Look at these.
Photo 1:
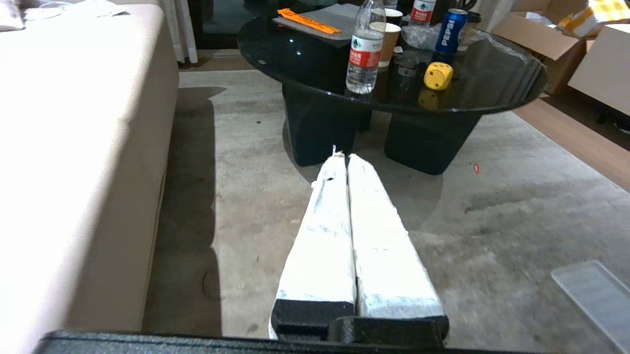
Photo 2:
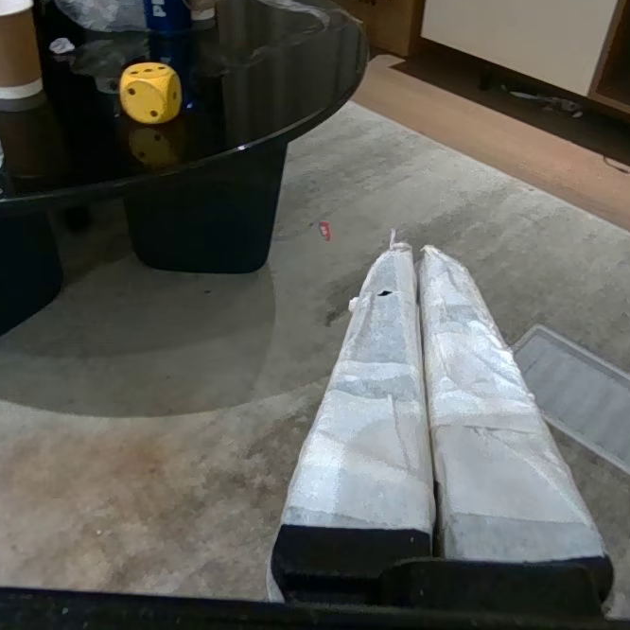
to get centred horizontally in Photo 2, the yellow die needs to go right.
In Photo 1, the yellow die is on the right.
